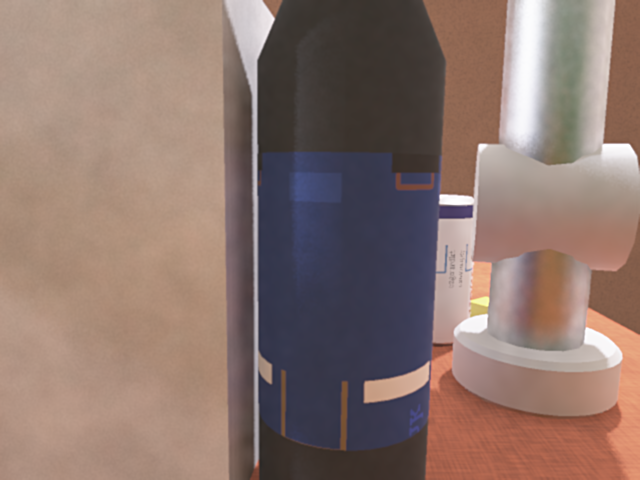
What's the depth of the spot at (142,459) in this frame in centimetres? That's 19.5 centimetres.
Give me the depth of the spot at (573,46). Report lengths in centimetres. Roughly 27.8 centimetres.
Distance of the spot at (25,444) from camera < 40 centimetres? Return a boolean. true
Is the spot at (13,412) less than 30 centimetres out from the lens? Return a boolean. true
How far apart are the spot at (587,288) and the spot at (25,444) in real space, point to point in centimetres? Somewhere around 31.2 centimetres.
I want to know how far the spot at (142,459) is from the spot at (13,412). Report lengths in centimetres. About 5.7 centimetres apart.
